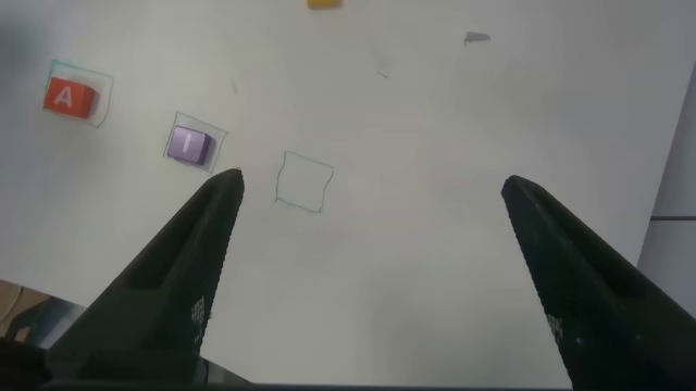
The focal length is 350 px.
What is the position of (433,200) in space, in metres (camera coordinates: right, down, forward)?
(0.088, 0.001, 0.354)

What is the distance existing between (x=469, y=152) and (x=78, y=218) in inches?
15.05

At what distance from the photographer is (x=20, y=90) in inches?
12.83

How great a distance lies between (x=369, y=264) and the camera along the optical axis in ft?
1.14

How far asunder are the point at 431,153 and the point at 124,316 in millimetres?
323

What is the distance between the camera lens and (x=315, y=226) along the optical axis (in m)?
0.34

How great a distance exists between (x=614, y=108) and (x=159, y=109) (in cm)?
46.8

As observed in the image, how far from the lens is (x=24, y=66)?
0.33 metres

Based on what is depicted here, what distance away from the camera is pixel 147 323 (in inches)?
2.66

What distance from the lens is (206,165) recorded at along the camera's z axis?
33.8cm

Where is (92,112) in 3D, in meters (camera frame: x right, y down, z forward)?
(-0.239, -0.083, 0.330)

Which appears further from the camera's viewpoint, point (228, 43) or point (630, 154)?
point (630, 154)

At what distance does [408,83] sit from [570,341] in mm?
308

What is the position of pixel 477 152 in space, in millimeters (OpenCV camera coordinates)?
(135, -48, 360)

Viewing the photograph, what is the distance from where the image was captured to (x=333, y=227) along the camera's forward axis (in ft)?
1.13

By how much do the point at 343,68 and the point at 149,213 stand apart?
23.3 centimetres

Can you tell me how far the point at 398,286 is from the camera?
0.35m

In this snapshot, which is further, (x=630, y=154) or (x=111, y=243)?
(x=630, y=154)

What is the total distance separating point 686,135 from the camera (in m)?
0.38

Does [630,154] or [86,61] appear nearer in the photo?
[86,61]

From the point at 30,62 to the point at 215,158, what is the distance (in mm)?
192
